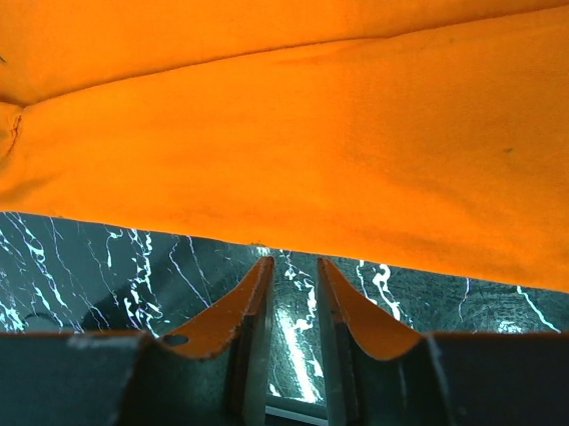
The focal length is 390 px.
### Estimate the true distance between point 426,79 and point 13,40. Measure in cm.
Roughly 27.1 centimetres

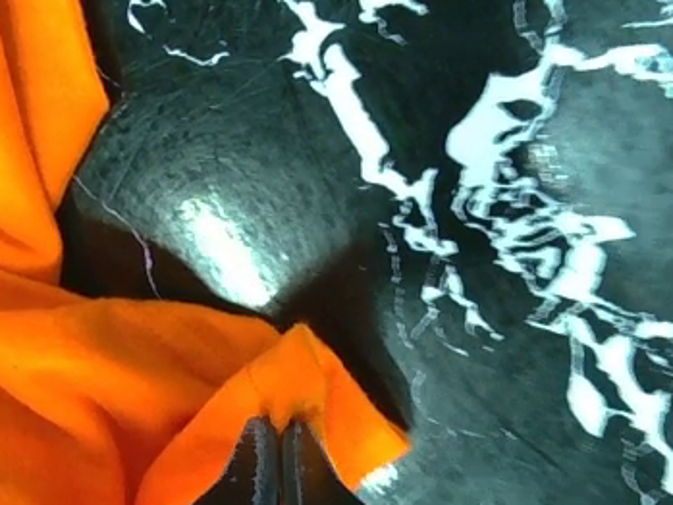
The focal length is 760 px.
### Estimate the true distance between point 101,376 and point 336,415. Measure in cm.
Roughly 5.3 centimetres

